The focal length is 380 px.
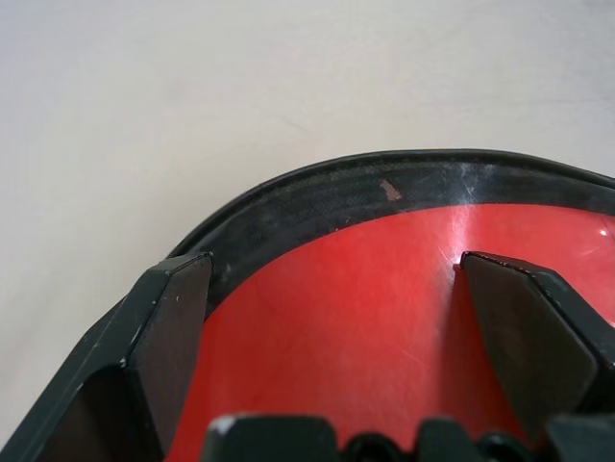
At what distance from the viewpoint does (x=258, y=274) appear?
0.108m

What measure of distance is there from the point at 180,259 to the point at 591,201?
0.120m

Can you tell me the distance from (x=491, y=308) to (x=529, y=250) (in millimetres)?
33

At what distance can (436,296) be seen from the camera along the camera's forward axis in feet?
0.348

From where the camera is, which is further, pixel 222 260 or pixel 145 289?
pixel 222 260

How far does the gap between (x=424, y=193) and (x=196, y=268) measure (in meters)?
0.072

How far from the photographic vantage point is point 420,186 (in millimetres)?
121

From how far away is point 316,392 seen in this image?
94 millimetres

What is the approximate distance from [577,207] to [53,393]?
135 mm

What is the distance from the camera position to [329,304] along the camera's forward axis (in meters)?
0.103

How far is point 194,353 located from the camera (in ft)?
0.280

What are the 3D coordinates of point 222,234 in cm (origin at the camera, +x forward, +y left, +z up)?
(11.6, 2.7, -0.1)

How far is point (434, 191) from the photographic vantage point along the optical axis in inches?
4.75

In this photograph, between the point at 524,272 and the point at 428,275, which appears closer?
the point at 524,272

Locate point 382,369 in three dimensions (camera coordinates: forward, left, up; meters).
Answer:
(0.096, -0.018, -0.035)

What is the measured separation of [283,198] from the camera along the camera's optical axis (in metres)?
0.122

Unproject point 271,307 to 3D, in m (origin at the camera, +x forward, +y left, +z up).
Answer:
(0.104, 0.011, -0.021)

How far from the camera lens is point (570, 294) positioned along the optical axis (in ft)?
0.229

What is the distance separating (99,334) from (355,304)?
0.062m

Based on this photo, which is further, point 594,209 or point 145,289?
point 594,209

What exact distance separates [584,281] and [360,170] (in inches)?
2.84
